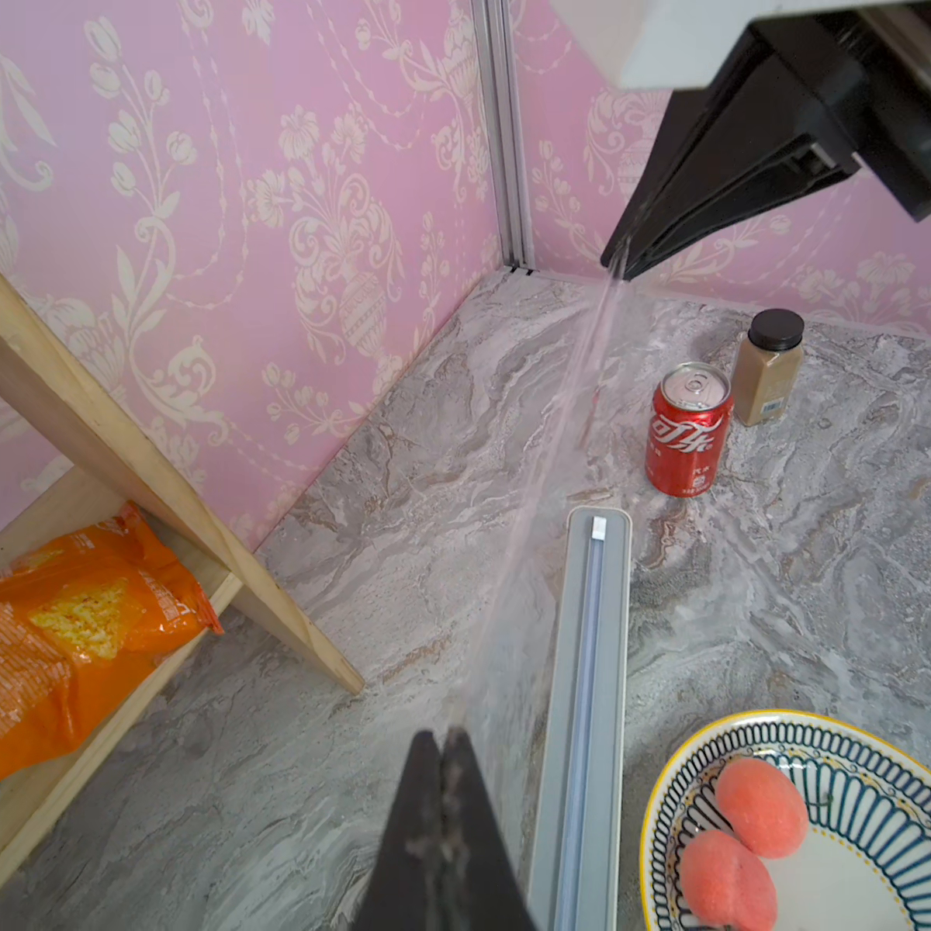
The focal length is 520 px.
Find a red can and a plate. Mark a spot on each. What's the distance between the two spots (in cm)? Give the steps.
Red can: at (693, 396), depth ≈ 43.8 cm
Plate: at (900, 861), depth ≈ 31.9 cm
Difference in the image plane ≈ 28.9 cm
Depth difference = 43.8 − 31.9 = 11.9 cm
Straight-line distance = √(difference in the image plane² + depth difference²) = √(28.9² + 11.9²) = 31.3 cm
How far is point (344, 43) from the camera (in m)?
0.515
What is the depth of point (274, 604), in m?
0.343
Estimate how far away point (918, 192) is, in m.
0.154
